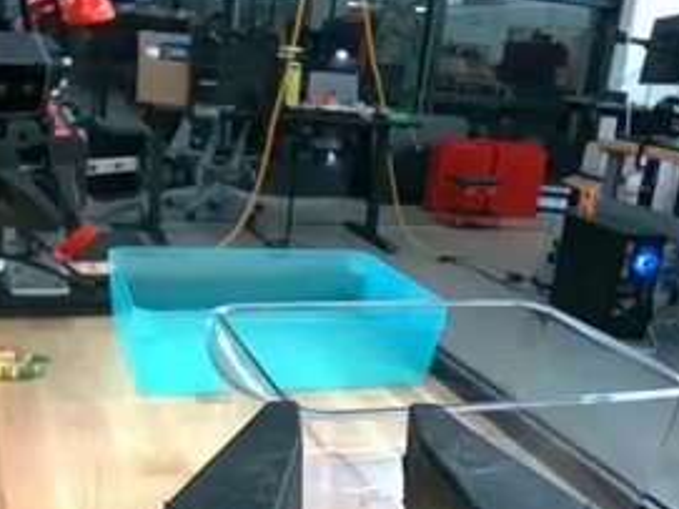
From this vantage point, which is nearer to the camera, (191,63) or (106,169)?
(106,169)

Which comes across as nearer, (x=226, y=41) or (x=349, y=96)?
(x=226, y=41)

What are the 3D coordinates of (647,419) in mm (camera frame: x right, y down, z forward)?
(158, 85, 423)

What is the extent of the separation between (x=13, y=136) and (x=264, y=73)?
414.6cm

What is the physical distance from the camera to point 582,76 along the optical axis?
5899 millimetres

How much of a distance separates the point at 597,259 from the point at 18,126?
347.9 centimetres

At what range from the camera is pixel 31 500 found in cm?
43.1

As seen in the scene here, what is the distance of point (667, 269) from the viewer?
3979 millimetres

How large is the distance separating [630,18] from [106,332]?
18.061ft

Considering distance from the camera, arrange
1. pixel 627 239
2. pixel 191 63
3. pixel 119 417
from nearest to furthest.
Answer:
pixel 119 417 < pixel 627 239 < pixel 191 63

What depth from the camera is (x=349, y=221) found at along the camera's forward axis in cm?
500.7

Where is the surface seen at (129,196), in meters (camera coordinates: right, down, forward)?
(-0.161, -0.044, 0.622)

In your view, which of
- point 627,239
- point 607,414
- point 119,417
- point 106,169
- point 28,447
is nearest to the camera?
point 607,414

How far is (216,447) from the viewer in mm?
521

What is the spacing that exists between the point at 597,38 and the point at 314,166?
7.701 ft

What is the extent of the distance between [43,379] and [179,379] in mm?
102

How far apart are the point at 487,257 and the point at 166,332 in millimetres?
4210

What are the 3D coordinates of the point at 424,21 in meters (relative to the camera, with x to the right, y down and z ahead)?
(0.541, -1.492, 5.424)

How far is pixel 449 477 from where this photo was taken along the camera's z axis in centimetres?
8.5

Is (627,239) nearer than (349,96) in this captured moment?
Yes

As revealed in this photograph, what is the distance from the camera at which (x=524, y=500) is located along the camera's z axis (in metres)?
0.078

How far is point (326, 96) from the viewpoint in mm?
4853

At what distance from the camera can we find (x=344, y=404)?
60.7 centimetres
